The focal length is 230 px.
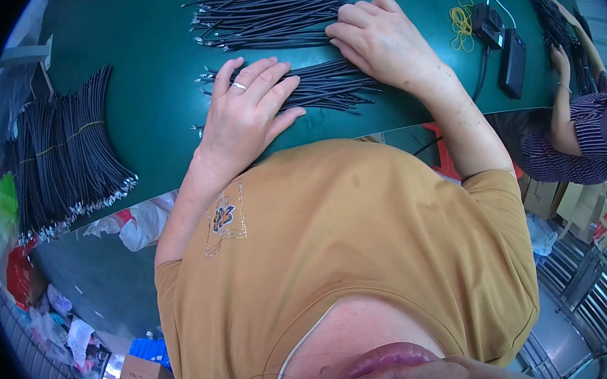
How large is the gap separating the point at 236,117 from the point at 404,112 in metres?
0.239

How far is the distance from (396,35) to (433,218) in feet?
0.632

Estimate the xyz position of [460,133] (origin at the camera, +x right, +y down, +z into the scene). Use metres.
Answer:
(0.202, -0.073, 0.233)

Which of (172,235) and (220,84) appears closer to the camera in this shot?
(220,84)

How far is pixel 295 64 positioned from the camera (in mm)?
263

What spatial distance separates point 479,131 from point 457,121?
0.136 ft

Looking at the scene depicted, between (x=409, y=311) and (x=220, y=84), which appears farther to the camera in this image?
(x=220, y=84)

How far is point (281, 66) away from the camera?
24.3cm

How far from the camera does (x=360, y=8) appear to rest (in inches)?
7.22

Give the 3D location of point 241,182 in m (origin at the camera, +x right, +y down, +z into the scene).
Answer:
(-0.069, -0.008, 0.241)

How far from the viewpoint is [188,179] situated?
26.7cm

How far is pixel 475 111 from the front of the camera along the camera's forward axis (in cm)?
21.7

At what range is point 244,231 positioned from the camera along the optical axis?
20.2cm

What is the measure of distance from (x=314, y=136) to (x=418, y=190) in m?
0.158

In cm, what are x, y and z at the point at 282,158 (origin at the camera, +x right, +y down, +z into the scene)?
(-2.5, -3.7, 26.7)

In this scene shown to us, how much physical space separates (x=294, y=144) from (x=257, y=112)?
82 millimetres

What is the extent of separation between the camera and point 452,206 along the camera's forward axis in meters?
0.192

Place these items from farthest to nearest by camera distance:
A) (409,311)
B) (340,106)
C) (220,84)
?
(340,106) > (220,84) > (409,311)

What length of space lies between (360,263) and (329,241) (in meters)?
0.031

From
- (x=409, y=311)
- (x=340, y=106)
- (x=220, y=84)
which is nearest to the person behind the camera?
(x=409, y=311)

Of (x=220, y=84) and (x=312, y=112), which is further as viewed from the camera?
(x=312, y=112)

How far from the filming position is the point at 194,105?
269 mm

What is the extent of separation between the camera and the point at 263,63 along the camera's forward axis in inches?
9.23
